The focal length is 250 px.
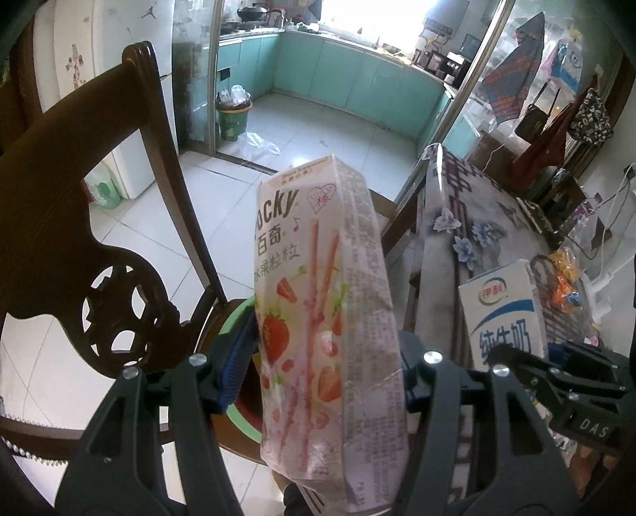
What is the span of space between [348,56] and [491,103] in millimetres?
1736

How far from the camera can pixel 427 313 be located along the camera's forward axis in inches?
11.51

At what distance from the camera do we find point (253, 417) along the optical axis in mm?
257

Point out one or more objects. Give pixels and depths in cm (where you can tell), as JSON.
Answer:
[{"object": "green-rimmed bin", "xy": [235, 317]}, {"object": "pink Pocky box", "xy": [322, 310], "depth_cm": 8.4}, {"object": "dark wooden chair", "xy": [80, 206]}]

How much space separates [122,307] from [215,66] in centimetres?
135.7

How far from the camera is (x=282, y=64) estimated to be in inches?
79.40

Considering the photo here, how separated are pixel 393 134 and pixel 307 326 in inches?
103.45

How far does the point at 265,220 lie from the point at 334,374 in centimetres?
7.3

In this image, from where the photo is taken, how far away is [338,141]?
1897 millimetres

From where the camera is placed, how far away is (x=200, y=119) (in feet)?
4.175

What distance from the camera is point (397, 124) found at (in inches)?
87.55

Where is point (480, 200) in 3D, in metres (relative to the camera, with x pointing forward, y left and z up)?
(0.475, -0.387, 0.115)

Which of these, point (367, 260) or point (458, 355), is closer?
point (367, 260)

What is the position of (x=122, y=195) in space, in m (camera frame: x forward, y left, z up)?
(1.079, 1.144, 0.315)

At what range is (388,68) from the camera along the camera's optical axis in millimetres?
1782

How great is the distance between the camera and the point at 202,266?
0.408 metres

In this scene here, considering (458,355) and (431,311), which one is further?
(431,311)

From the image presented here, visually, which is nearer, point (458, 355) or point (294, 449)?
point (294, 449)
